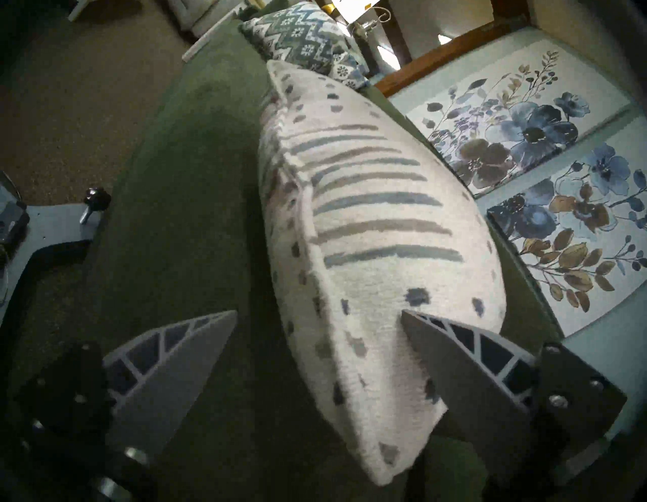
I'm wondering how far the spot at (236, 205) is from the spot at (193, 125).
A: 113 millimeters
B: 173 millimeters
B
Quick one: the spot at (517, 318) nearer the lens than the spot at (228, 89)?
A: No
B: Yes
A
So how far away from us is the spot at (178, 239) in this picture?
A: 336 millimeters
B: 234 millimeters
B
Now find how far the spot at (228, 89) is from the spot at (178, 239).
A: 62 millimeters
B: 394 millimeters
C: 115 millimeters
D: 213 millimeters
B
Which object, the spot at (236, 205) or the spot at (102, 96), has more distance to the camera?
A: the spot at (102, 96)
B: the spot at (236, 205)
A
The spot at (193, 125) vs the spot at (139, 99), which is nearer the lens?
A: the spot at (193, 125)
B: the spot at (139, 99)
A
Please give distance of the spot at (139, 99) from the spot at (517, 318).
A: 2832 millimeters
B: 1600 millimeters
B
